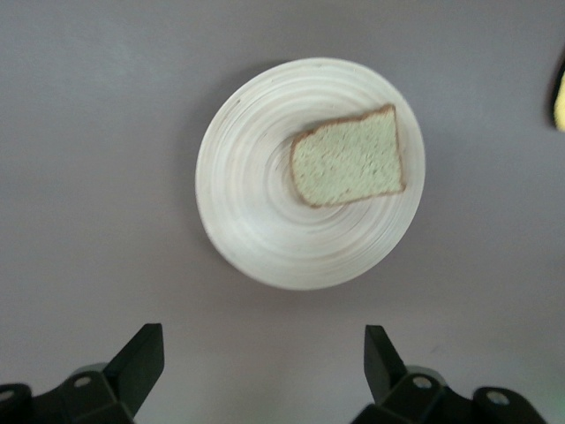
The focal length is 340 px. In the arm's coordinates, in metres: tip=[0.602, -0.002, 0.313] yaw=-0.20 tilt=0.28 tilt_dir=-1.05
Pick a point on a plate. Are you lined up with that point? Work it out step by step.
Plate: at (247, 203)
Where the gripper would land: (233, 197)
Gap right in the picture ≈ 0.017 m
Gap up in the picture ≈ -0.011 m
Picture right, in the arm's axes = (cos(yaw), sin(yaw)) = (cos(-0.20), sin(-0.20)) = (0.980, -0.199)
Picture up, in the arm's axes = (-sin(yaw), cos(yaw)) = (0.199, 0.980)
Move = gap right × picture right + gap up × picture up = 0.017 × (0.980, -0.199) + (-0.011) × (0.199, 0.980) = (0.014, -0.014) m
New position = tip + move = (0.602, -0.002) + (0.014, -0.014) = (0.616, -0.016) m
Distance to move = √(0.014² + (-0.014)²) = 0.01980 m
Lined up (within 0.02 m)? 0.01980 < 0.02, so yes
